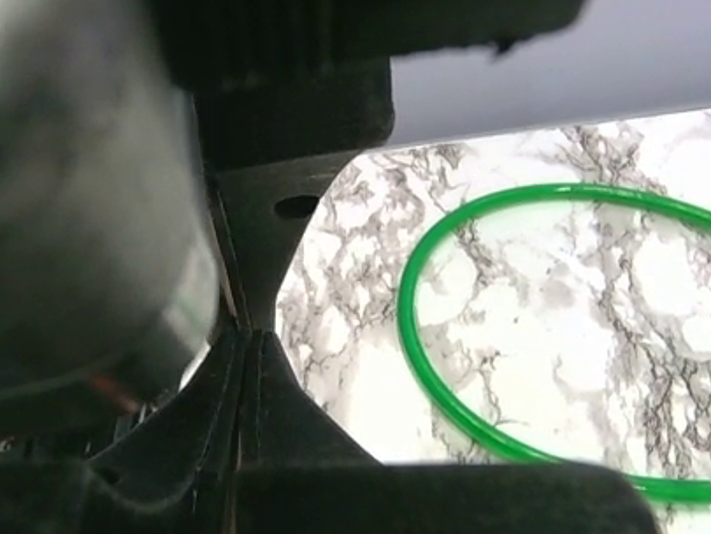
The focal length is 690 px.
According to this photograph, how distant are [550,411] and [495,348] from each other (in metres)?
0.06

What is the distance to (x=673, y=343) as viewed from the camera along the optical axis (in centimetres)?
47.2

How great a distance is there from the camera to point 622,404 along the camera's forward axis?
17.43 inches

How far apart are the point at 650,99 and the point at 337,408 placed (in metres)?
0.47

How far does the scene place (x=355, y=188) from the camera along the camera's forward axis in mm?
619

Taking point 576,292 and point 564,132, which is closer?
point 576,292

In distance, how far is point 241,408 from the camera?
9.7cm

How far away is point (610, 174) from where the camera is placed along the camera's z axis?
59.8 cm

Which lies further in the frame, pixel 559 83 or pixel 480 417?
pixel 559 83

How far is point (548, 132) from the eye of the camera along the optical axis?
65.0 cm

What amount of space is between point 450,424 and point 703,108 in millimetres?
409

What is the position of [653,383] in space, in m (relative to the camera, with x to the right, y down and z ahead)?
(0.184, 0.072, 0.451)

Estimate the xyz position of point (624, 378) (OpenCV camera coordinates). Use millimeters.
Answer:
(168, 70, 456)

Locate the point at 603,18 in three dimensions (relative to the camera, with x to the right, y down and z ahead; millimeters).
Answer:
(221, -224, 639)

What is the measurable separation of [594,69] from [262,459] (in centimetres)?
67.3

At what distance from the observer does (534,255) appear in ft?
1.77

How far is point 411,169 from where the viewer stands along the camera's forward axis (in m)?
0.63

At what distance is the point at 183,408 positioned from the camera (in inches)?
3.78

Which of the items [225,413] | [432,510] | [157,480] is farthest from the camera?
[225,413]

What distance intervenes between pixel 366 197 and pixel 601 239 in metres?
0.19

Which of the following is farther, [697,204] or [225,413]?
[697,204]

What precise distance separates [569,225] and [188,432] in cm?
51.1

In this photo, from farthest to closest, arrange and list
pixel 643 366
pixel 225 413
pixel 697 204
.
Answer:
pixel 697 204 > pixel 643 366 > pixel 225 413
